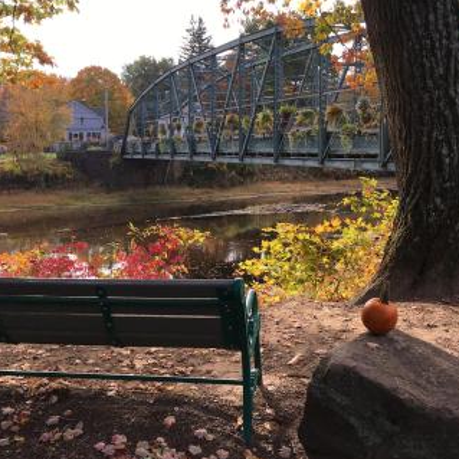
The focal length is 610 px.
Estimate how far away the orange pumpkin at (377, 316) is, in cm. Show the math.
Endpoints: (360, 316), (398, 316)
Real size ≈ 16.8 cm
Apparent size = 398 − 360 = 38 px
Distance = focal length × real size / apparent size = 610 × 16.8 / 38 = 269.7 cm
